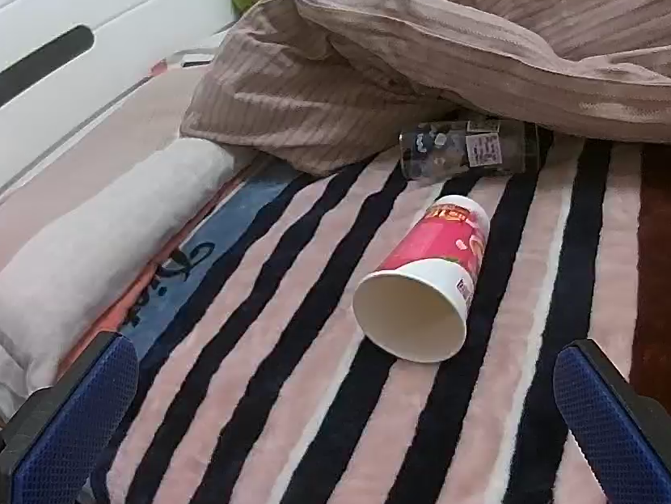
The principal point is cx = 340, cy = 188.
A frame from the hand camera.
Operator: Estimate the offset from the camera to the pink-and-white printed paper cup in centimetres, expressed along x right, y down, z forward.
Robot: [4.9, 7.7, 34.3]
